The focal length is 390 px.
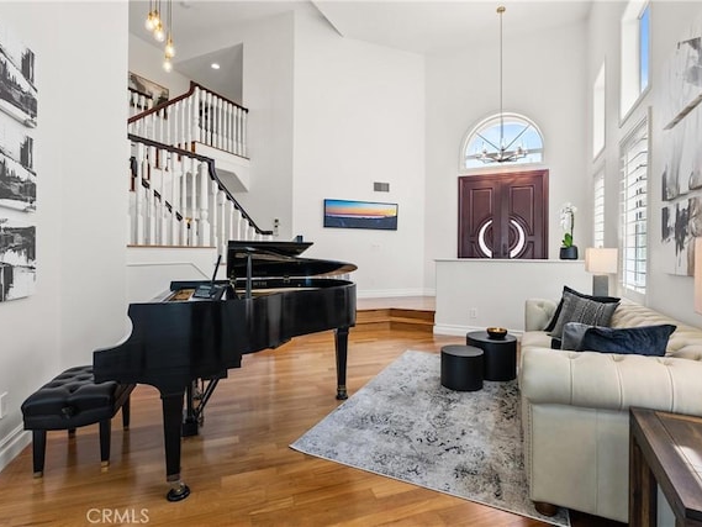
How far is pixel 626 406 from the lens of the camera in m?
1.53

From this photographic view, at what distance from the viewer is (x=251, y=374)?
384 centimetres

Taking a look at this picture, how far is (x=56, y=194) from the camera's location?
2790mm

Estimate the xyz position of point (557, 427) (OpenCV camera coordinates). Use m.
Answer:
(0.86, 0.69, 1.64)

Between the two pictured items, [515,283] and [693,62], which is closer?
[693,62]

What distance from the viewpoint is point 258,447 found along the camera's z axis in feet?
7.95

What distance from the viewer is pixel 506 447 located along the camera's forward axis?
7.80ft

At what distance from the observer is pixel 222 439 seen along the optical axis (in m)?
2.52

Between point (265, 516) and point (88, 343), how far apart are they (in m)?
2.18

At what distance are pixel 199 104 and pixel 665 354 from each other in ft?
21.4

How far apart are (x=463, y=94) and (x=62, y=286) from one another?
7011mm

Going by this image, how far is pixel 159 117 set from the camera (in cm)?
585

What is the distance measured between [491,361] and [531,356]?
203cm

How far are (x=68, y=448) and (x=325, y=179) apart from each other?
5464 mm

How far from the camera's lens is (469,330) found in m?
5.45

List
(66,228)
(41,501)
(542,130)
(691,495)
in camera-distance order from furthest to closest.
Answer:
1. (542,130)
2. (66,228)
3. (41,501)
4. (691,495)

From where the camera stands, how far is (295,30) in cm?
682

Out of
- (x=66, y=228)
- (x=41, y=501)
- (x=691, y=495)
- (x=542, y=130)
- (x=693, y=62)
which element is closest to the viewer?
(x=691, y=495)

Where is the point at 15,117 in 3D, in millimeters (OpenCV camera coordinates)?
(-1904, -827, 2274)

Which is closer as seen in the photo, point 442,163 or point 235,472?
point 235,472

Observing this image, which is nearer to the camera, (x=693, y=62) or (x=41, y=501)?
(x=41, y=501)

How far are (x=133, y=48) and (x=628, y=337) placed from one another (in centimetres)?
894

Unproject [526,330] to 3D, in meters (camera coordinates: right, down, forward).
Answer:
(1.70, 0.65, 3.81)
